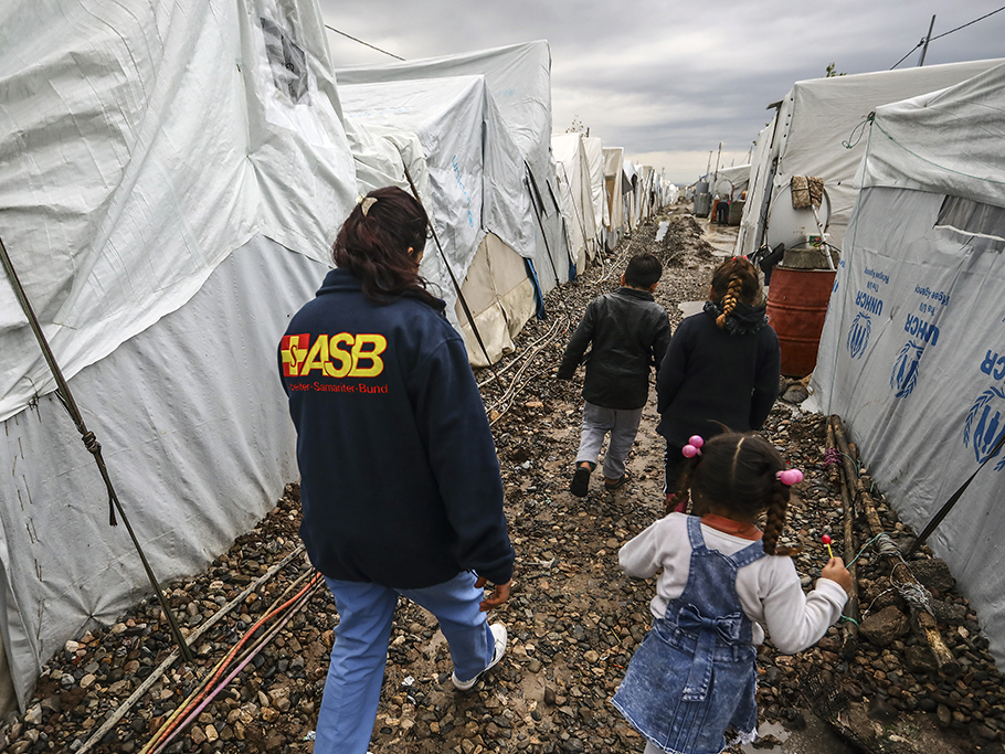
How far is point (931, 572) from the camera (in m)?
3.000
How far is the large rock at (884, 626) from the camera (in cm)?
285.4
